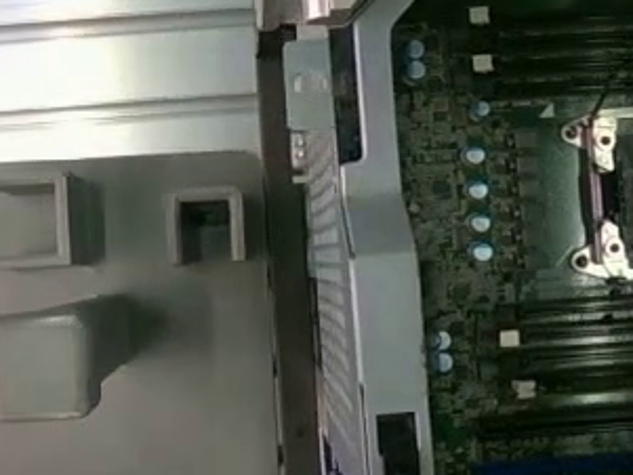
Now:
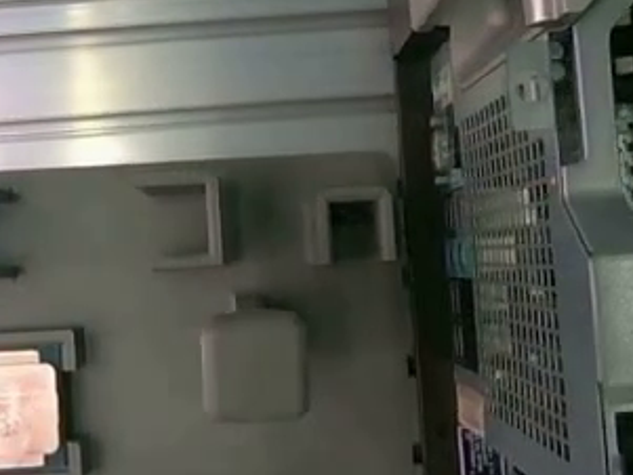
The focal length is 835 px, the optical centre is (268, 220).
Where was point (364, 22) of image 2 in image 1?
[242, 20]
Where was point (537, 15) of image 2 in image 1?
[312, 12]
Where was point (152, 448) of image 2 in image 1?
[15, 448]
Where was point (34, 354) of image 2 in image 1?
out of view
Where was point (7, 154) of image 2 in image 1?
out of view
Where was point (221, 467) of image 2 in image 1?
[85, 467]
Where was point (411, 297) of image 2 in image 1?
[274, 297]
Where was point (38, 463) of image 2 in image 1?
out of view
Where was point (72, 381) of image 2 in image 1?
out of view
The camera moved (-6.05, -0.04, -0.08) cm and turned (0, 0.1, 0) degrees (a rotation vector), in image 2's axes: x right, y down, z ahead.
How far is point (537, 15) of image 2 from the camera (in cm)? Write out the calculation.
In image 1: (312, 12)
Lens distortion: small
Corrected for the turn = (312, 12) rotated by (0, -0.1, 0) degrees = (311, 12)
Disparity in x = 311 - 537 = -226 px
Pixels from centre = 311 - 268 = 43 px
Depth = (focal length * move right - pixels from centre * move ahead) / disparity = (835 * (-6.05) - 43 * (-0.08)) / (-226) = (-5051.75 - (-3.44)) / (-226) = -5048.31 / (-226) = 22.3 cm
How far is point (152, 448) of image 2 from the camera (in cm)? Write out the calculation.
In image 1: (15, 448)
Lens distortion: small
Corrected for the turn = (15, 448) rotated by (0, -0.1, 0) degrees = (13, 448)
Disparity in x = 13 - 152 = -139 px
Pixels from centre = 13 - 268 = -255 px
Depth = (focal length * move right - pixels from centre * move ahead) / disparity = (835 * (-6.05) - (-255) * (-0.08)) / (-139) = (-5051.75 - 20.4) / (-139) = -5072.15 / (-139) = 36.5 cm
